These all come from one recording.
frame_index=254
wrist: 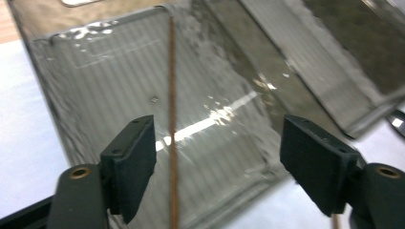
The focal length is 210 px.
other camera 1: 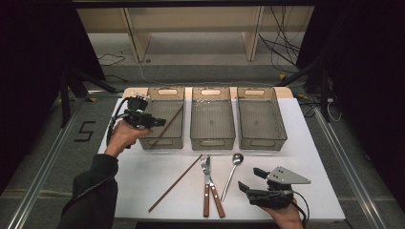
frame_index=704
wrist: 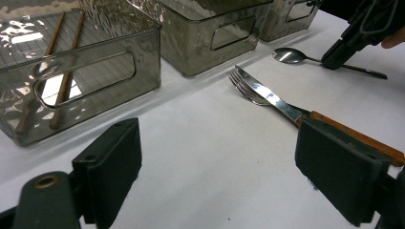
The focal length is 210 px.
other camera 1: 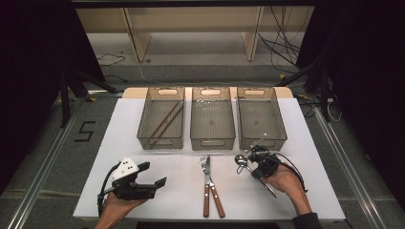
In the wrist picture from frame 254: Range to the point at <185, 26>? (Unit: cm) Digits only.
25.3
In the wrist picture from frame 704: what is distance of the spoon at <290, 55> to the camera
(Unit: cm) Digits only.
33.2
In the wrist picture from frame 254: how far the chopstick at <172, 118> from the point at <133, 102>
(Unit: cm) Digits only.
4.6
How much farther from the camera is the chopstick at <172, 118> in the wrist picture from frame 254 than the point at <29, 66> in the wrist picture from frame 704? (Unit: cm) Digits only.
8.2
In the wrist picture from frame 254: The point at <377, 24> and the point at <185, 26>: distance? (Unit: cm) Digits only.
22.5
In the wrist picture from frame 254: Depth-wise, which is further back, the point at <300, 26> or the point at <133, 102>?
point at <300, 26>
